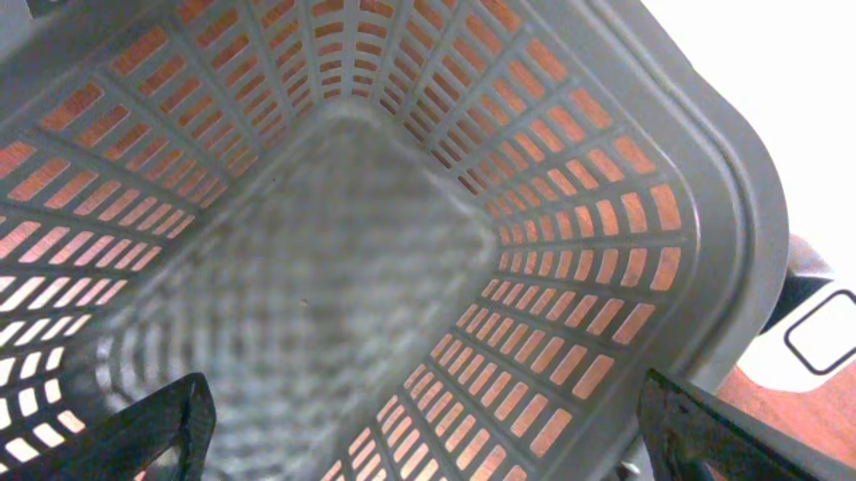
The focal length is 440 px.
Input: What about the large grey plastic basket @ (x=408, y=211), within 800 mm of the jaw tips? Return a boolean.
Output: True
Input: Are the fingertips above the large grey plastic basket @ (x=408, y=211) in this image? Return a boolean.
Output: False
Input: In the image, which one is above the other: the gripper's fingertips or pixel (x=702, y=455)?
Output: The gripper's fingertips
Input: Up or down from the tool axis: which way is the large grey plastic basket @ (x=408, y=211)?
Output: Down
